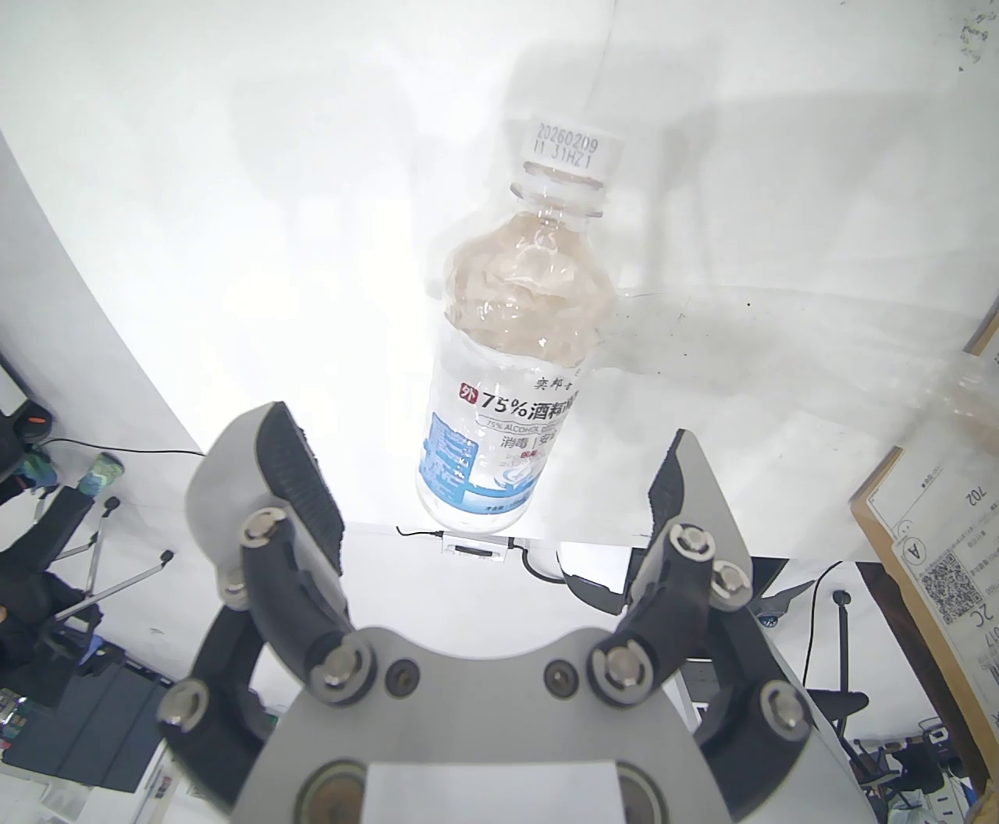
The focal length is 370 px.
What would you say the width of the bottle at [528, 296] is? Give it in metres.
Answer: 0.056 m
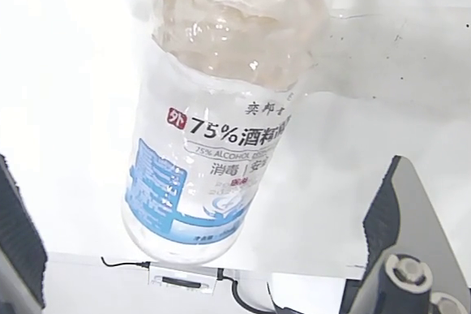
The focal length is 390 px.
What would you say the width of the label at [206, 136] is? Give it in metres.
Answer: 0.055 m
